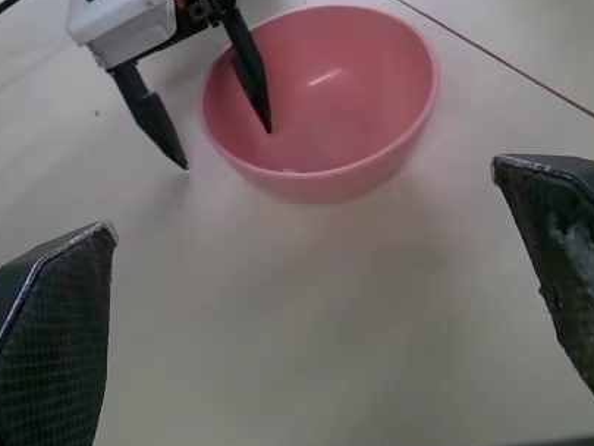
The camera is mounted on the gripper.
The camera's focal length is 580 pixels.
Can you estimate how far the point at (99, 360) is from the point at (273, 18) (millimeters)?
280
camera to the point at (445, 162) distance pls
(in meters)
0.337
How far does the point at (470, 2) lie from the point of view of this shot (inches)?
16.4
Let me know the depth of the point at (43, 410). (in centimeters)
6.9
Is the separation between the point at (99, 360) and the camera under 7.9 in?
Yes
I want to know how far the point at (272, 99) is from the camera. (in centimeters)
34.6
